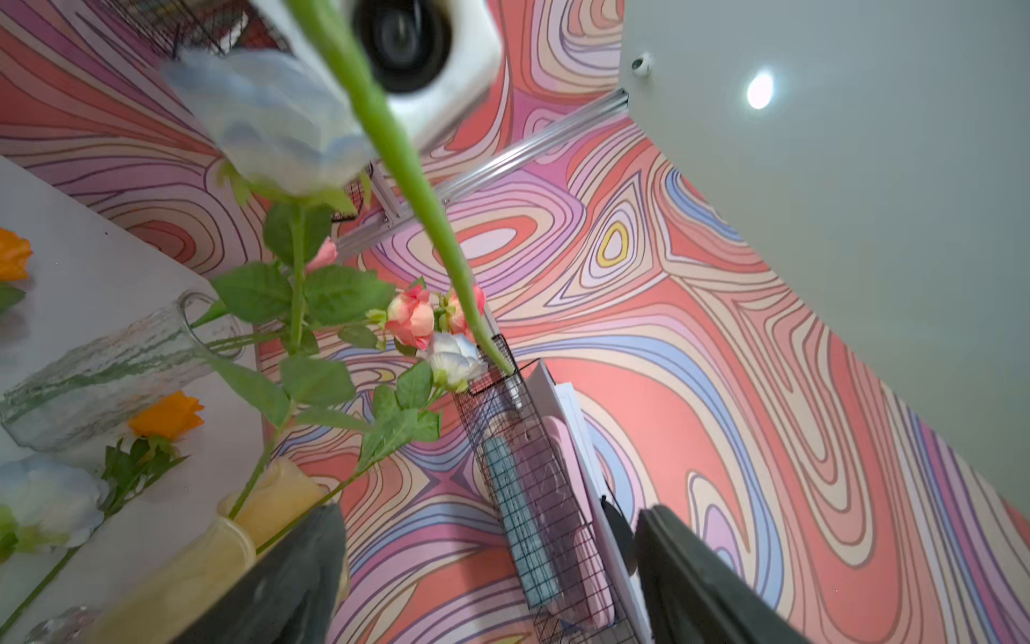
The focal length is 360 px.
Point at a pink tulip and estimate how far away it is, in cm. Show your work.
Pixel: (409, 312)
Edge pixels: (387, 313), (434, 318)
Apparent span = sqrt((434 - 387)^2 + (318 - 313)^2) = 47 px
True span ≈ 5.2 cm
Distance from the camera = focal length * true span / apparent span = 360 * 5.2 / 47 = 39.8 cm
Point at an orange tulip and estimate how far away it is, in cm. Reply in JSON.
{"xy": [169, 417], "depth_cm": 45.9}
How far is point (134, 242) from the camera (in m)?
0.58
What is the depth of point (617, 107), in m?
0.82
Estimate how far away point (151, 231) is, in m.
0.65
